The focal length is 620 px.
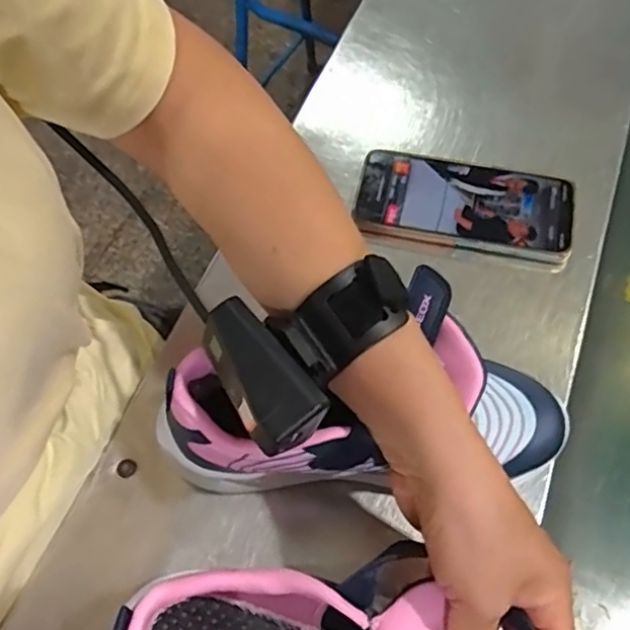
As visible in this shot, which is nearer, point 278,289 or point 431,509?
point 431,509

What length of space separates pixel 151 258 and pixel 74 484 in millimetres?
978

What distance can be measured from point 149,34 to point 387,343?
171 millimetres

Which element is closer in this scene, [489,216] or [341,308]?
[341,308]

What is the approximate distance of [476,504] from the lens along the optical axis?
0.822 feet

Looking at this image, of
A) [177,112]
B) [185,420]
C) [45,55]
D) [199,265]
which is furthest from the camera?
[199,265]

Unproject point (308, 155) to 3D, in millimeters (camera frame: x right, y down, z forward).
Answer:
(-3, -79, 306)

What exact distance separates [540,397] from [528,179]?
0.20 metres

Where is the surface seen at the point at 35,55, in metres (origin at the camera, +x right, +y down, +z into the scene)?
(-0.110, -0.102, 0.245)

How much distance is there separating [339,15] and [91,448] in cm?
120.4

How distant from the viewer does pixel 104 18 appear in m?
0.26

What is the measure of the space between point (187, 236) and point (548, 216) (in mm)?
927

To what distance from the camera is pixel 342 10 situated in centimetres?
132.1

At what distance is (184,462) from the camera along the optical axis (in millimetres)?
364

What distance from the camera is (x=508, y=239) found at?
455 millimetres

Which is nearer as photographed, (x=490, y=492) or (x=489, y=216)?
(x=490, y=492)

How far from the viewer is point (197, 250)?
1.27 metres

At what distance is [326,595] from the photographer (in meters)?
0.27

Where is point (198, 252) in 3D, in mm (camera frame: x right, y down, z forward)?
(-239, -127, 1270)

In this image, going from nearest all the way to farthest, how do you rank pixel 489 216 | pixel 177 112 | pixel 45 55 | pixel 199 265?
pixel 45 55 < pixel 177 112 < pixel 489 216 < pixel 199 265

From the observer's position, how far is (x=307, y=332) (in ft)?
0.94

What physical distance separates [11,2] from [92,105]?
51 millimetres

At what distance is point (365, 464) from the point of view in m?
0.33
